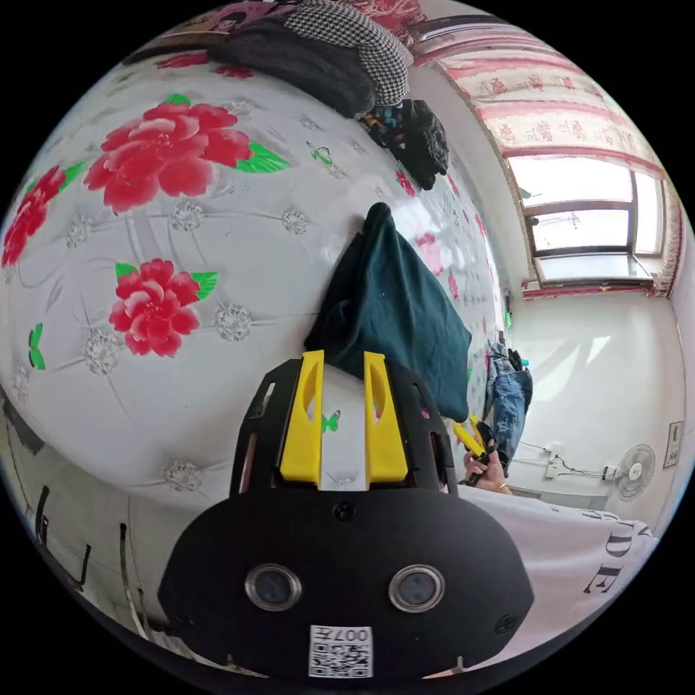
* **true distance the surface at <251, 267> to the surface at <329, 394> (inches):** 6
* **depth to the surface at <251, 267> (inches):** 6
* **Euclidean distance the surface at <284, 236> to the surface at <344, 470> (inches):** 10
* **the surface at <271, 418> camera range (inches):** 3
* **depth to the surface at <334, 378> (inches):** 9
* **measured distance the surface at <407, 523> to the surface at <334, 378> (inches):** 7
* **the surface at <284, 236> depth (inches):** 7
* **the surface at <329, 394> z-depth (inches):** 8
